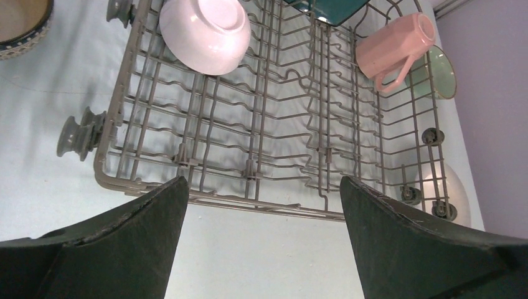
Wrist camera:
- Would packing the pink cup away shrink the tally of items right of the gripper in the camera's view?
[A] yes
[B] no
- [A] yes
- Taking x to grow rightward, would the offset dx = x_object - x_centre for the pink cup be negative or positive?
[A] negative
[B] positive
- [B] positive
